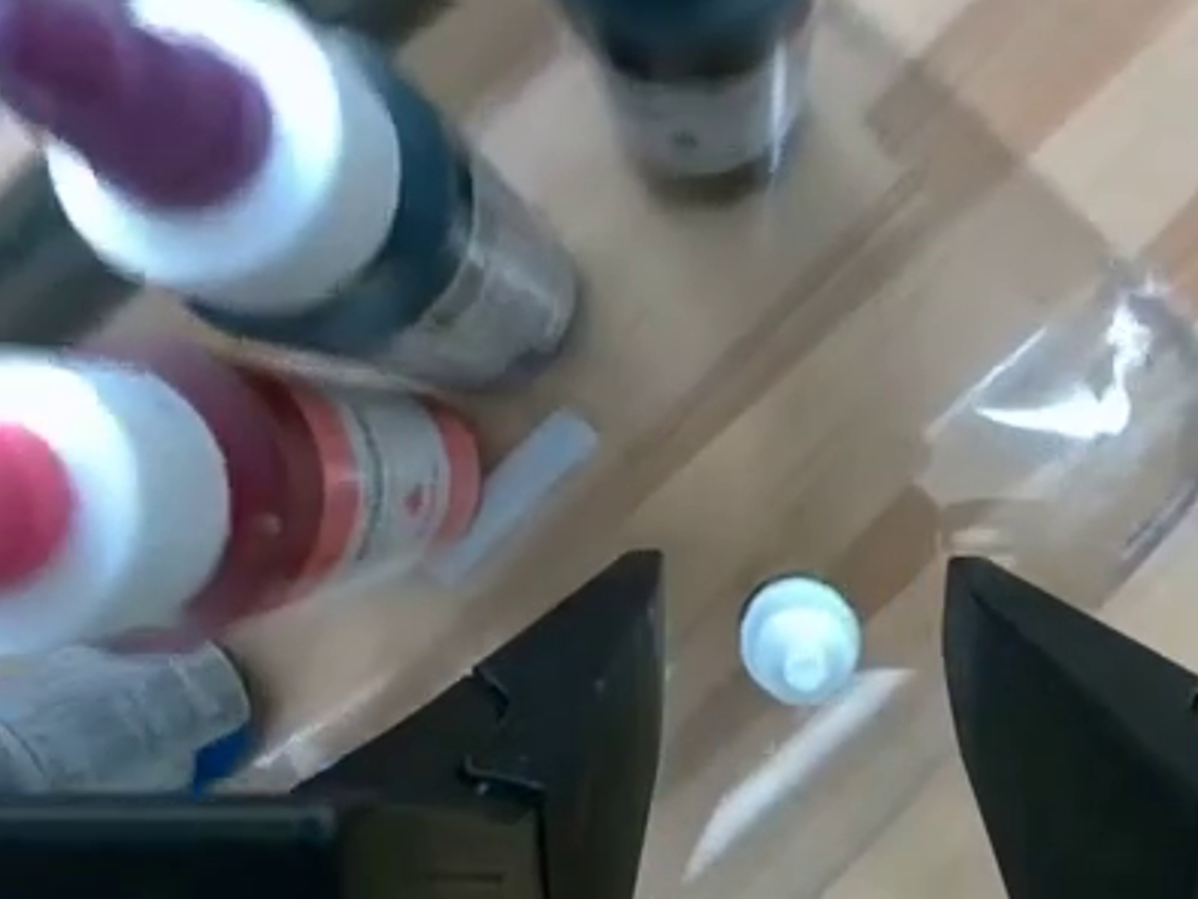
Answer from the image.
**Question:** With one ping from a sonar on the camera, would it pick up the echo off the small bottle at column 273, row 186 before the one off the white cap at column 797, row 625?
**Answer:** yes

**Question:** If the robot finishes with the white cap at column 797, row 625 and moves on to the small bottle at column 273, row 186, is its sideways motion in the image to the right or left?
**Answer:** left

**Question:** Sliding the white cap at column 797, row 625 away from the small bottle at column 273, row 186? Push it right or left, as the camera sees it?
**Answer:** right

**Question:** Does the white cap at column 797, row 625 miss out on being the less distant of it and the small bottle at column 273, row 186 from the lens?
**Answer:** yes

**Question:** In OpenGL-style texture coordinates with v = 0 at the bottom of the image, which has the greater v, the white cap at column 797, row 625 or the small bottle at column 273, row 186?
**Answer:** the small bottle

